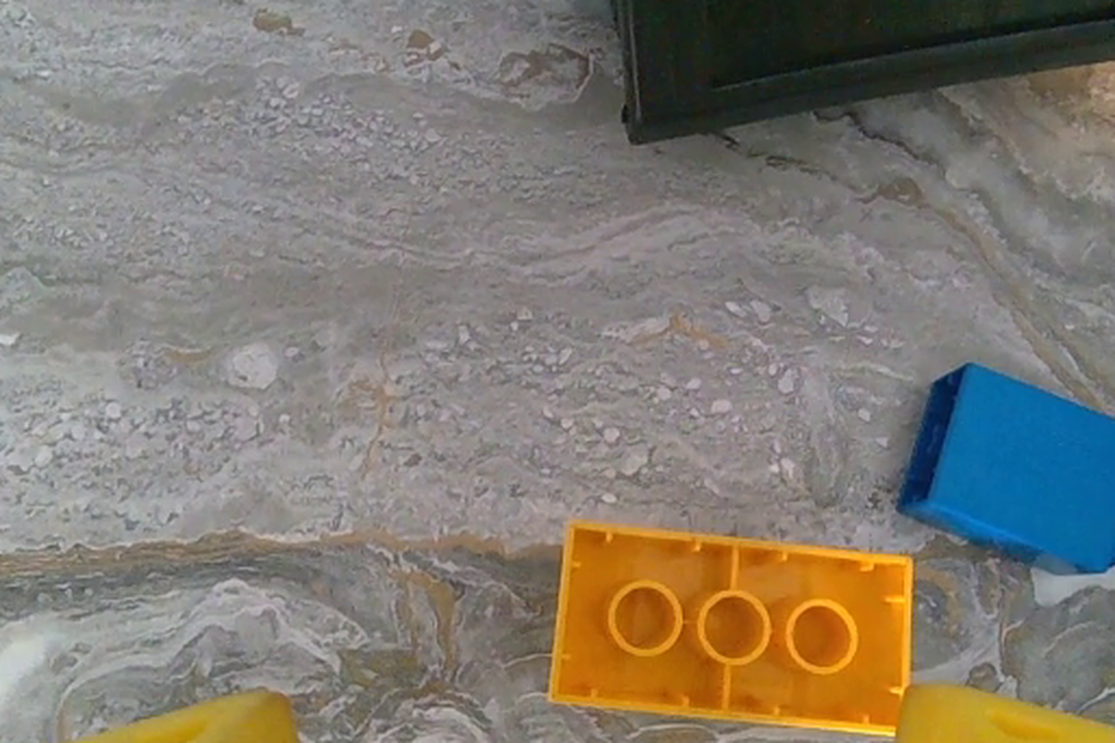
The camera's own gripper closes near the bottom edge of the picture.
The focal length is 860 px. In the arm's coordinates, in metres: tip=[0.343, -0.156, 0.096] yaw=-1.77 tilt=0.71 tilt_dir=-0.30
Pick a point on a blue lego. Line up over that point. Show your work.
Blue lego: at (1020, 470)
Going straight down, the gripper lands at: (566, 702)
Error right in the image ≈ 0.091 m
Error up in the image ≈ 0.043 m
Image right, in the arm's axes = (cos(yaw), sin(yaw)) = (cos(-1.77), sin(-1.77)) = (-0.198, -0.980)
Image up, in the arm's axes = (-sin(yaw), cos(yaw)) = (0.980, -0.198)
Move = error right * image right + error up * image up = 0.091 * (-0.198, -0.980) + 0.043 * (0.980, -0.198) = (0.024, -0.098) m
Goal = tip + move = (0.343, -0.156) + (0.024, -0.098) = (0.367, -0.254) m
Length of the move = sqrt(0.024^2 + (-0.098)^2) = 0.101 m
Lined up to begin with (within 0.02 m)? 0.101 >= 0.02, so no
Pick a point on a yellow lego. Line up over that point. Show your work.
Yellow lego: at (679, 622)
Going straight down, the gripper lands at: (566, 702)
Error right in the image ≈ 0.021 m
Error up in the image ≈ 0.013 m
Image right, in the arm's axes = (cos(yaw), sin(yaw)) = (cos(-1.77), sin(-1.77)) = (-0.198, -0.980)
Image up, in the arm's axes = (-sin(yaw), cos(yaw)) = (0.980, -0.198)
Move = error right * image right + error up * image up = 0.021 * (-0.198, -0.980) + 0.013 * (0.980, -0.198) = (0.009, -0.023) m
Goal = tip + move = (0.343, -0.156) + (0.009, -0.023) = (0.352, -0.179) m
Length of the move = sqrt(0.009^2 + (-0.023)^2) = 0.025 m
Lined up to begin with (within 0.02 m)? 0.025 >= 0.02, so no
